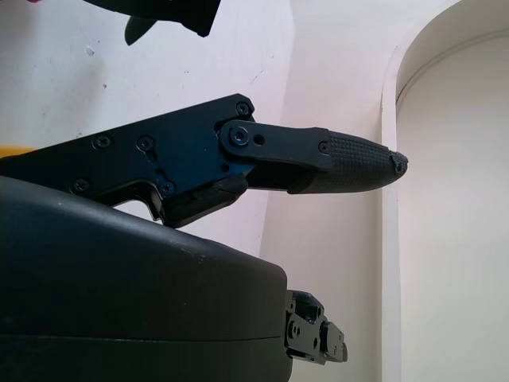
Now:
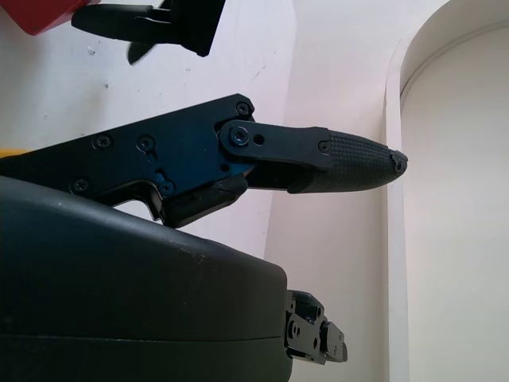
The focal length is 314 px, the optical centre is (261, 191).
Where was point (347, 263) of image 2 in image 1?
[342, 265]
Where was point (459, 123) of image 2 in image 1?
[454, 129]
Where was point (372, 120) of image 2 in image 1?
[368, 124]
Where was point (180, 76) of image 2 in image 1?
[179, 75]
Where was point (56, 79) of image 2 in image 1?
[57, 75]
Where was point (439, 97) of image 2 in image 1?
[435, 102]
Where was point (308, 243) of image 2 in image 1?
[303, 244]
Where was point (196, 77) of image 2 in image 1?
[194, 77]
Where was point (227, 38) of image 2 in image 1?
[226, 39]
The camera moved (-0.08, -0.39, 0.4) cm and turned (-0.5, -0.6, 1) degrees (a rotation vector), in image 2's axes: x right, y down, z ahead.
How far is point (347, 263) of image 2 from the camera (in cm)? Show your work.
Match in image 1: (342, 265)
Lens distortion: small
With the camera's turn undone = (342, 265) rotated by (0.5, 0.6, -1) degrees = (347, 261)
Shift in y = 261 − 263 = -2 px, too small to triangulate
Estimated depth ≈ 69.9 cm
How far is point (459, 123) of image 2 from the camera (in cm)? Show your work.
Match in image 1: (454, 129)
Lens distortion: small
With the camera's turn undone = (454, 129) rotated by (0.5, 0.6, -1) degrees = (458, 122)
Shift in x = 458 − 459 = -1 px, too small to triangulate
Estimated depth ≈ 80.4 cm
